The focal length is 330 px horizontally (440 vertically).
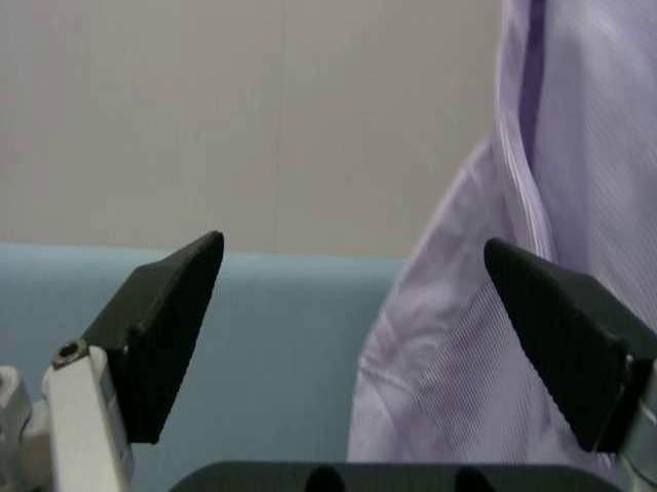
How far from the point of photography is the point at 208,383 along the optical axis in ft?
1.822

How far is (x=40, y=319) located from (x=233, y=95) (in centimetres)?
41.1

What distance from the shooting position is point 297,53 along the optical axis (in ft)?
2.192

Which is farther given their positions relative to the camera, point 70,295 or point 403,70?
point 403,70

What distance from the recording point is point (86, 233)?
1.865 feet

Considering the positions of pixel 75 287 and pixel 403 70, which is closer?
pixel 75 287

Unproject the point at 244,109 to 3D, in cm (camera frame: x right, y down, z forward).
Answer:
(-15.7, -20.1, 64.1)

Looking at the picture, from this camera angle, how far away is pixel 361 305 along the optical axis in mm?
628

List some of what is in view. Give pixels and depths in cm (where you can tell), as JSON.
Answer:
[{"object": "backrest", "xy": [288, 359], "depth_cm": 59.2}, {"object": "shirt", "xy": [574, 154]}]

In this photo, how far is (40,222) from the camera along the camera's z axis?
549 mm

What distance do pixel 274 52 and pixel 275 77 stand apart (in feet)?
0.115

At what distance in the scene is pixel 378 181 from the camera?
28.66 inches

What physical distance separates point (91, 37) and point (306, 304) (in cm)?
50.1

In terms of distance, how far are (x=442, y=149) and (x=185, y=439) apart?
0.683m

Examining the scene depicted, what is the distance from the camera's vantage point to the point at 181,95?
0.604 m

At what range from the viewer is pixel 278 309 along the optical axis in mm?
584

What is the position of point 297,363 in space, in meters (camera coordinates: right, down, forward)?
(-0.052, 0.155, 0.597)
